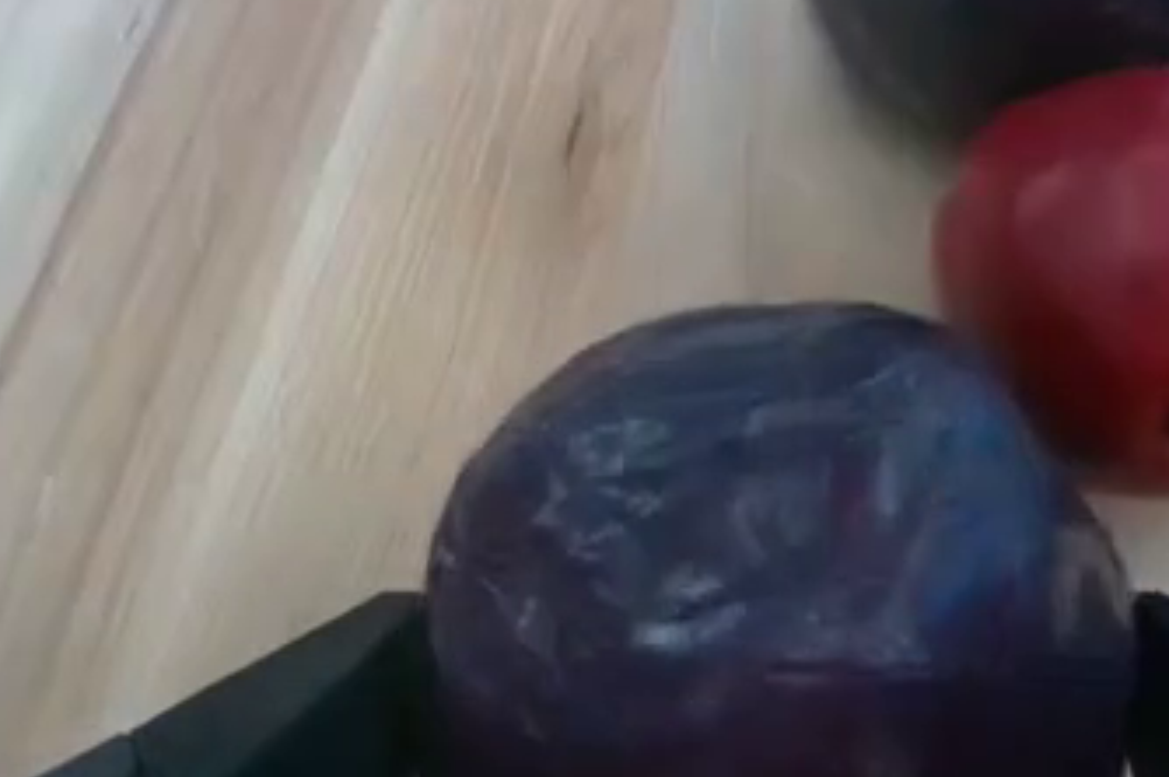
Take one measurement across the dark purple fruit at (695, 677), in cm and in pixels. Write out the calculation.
Physical span ≈ 5.7 cm
Opposite edges: (432, 677), (1132, 677)
Apparent span = 1132 - 432 = 700 px
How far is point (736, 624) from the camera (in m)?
0.08
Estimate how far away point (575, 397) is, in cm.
9.4
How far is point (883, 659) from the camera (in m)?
0.08
